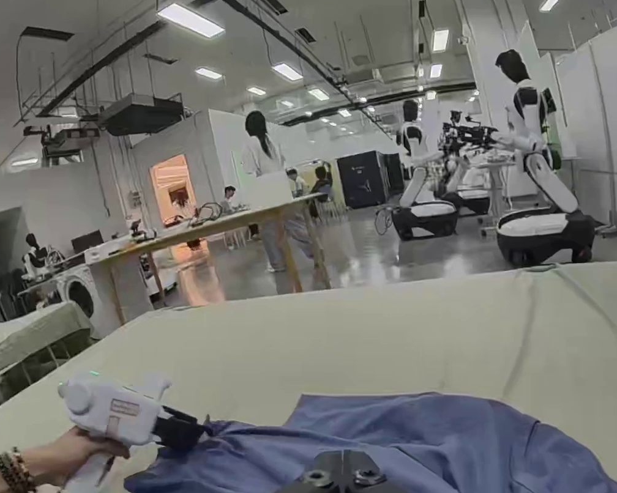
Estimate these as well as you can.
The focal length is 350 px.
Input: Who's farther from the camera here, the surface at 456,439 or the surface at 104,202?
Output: surface at 104,202
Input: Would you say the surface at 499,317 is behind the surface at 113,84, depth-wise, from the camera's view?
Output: Nope.
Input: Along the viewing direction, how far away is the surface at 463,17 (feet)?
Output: 15.6
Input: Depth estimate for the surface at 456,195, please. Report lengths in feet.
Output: 14.2
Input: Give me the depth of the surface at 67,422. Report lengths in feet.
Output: 2.0
